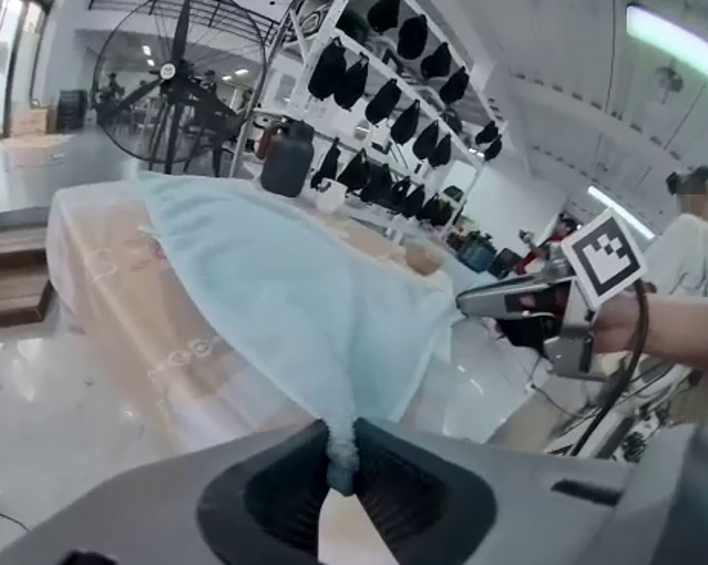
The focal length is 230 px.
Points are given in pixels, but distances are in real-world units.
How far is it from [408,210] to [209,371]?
5.683 ft

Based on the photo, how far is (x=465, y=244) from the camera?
167.7cm

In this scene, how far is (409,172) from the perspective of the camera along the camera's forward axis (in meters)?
1.519

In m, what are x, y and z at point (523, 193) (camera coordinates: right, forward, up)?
(3.409, 4.050, 1.842)

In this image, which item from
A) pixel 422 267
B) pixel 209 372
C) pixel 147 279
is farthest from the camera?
pixel 422 267

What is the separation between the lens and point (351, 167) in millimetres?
1205

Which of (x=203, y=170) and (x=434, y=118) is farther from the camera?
(x=203, y=170)

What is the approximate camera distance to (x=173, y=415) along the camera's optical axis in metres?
0.107

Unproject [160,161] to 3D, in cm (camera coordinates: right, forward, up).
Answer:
(-84.9, 78.5, 56.9)

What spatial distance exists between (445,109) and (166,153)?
5.945 ft

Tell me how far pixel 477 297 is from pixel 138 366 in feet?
1.028

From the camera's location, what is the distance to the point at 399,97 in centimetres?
102.9

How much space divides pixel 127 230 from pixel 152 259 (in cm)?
8.8

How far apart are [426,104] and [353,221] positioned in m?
1.099

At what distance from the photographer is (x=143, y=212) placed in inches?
10.88

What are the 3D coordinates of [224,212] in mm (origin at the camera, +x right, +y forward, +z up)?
(-221, 360, 126)

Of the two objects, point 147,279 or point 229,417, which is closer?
point 229,417

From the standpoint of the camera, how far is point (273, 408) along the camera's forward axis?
14.5cm

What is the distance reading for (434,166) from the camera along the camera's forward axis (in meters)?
1.582

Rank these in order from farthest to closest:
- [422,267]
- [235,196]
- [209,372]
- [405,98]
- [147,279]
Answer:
[405,98], [422,267], [235,196], [147,279], [209,372]

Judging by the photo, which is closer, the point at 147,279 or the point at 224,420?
the point at 224,420

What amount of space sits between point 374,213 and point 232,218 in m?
1.320

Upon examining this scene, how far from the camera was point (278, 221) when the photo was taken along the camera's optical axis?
1.394 feet
